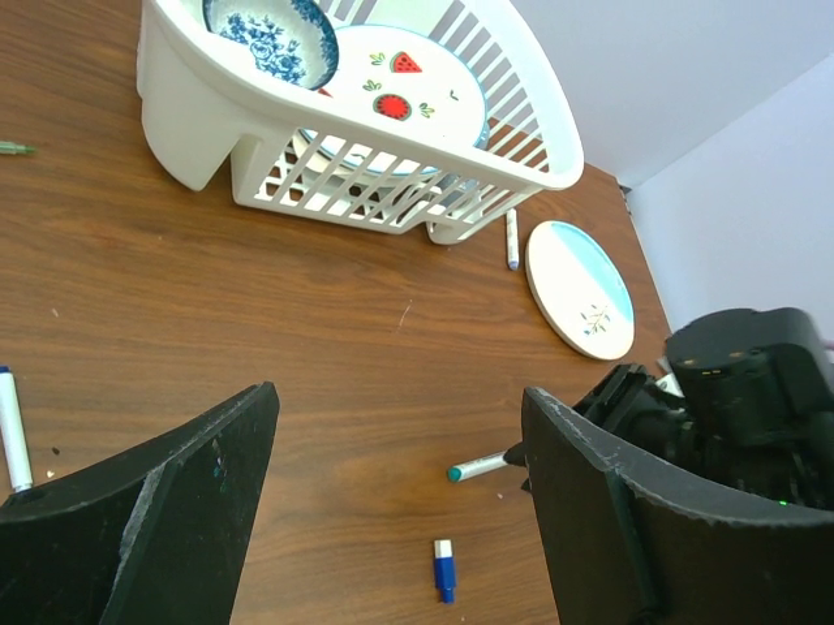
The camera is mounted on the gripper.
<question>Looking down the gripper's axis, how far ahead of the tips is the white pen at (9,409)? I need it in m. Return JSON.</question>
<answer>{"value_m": 0.074}</answer>
